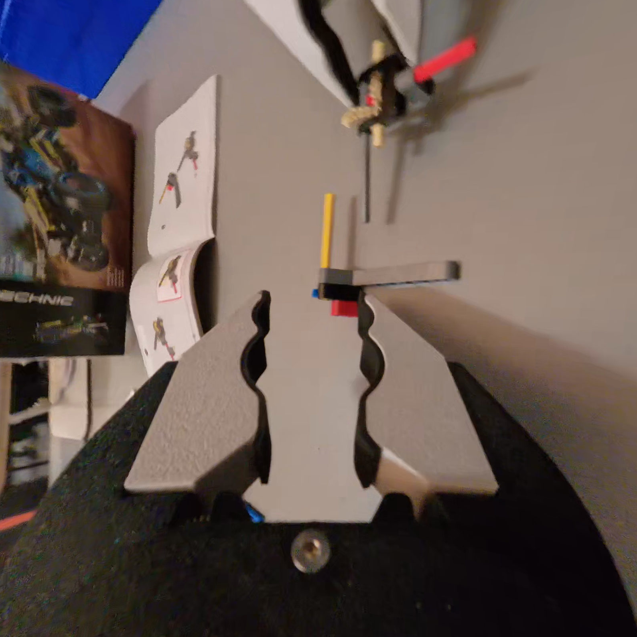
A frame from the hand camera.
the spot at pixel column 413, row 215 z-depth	6.3 inches
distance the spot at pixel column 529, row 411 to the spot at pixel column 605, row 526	1.7 inches
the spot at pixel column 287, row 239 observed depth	8.4 inches
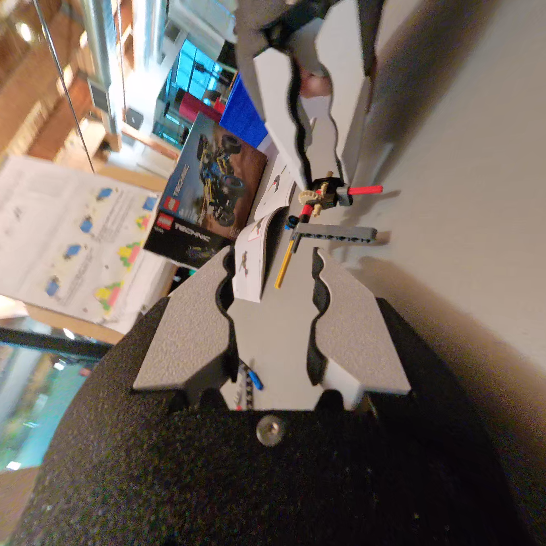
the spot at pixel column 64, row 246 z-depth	17.5 inches
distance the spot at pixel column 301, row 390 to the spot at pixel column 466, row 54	9.5 inches
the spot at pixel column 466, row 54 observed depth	5.6 inches
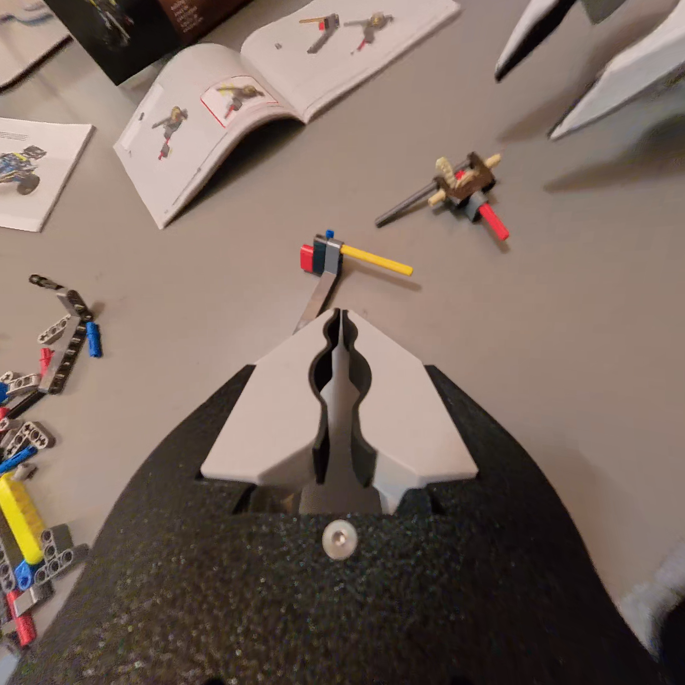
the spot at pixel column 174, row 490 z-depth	2.4 inches
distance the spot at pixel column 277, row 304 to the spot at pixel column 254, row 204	3.0 inches
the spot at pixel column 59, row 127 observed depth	9.8 inches
